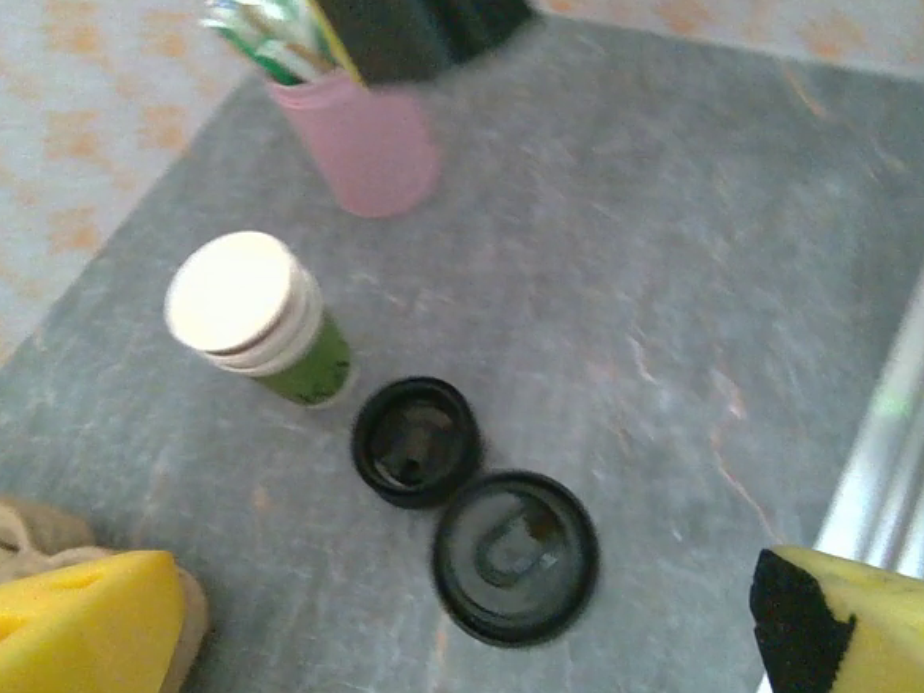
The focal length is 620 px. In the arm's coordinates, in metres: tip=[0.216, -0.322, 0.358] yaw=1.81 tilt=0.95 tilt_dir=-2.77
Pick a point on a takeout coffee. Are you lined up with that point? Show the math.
Takeout coffee: pixel (309, 352)
Spot straight below the gripper: (569, 655)
Gap right in the picture: about -0.156 m
Gap up in the picture: about 0.188 m
Picture right, in the arm's axes = (cos(yaw), sin(yaw)) = (cos(1.81), sin(1.81)) = (-0.237, 0.972)
Picture up, in the arm's axes = (-sin(yaw), cos(yaw)) = (-0.972, -0.237)
Move = gap right * picture right + gap up * picture up = -0.156 * (-0.237, 0.972) + 0.188 * (-0.972, -0.237) = (-0.146, -0.196) m
Goal = tip + move = (0.216, -0.322) + (-0.146, -0.196) = (0.070, -0.518) m
Distance to move = sqrt((-0.146)^2 + (-0.196)^2) = 0.244 m
Lined up (within 0.02 m)? 0.244 >= 0.02, so no
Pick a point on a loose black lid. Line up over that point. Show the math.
Loose black lid: pixel (415, 440)
Spot straight below the gripper: (569, 655)
Gap right in the picture: about -0.094 m
Gap up in the picture: about 0.139 m
Picture right, in the arm's axes = (cos(yaw), sin(yaw)) = (cos(1.81), sin(1.81)) = (-0.237, 0.972)
Picture up, in the arm's axes = (-sin(yaw), cos(yaw)) = (-0.972, -0.237)
Move = gap right * picture right + gap up * picture up = -0.094 * (-0.237, 0.972) + 0.139 * (-0.972, -0.237) = (-0.113, -0.124) m
Goal = tip + move = (0.216, -0.322) + (-0.113, -0.124) = (0.103, -0.446) m
Distance to move = sqrt((-0.113)^2 + (-0.124)^2) = 0.168 m
Lined up before moving (within 0.02 m)? 0.168 >= 0.02, so no
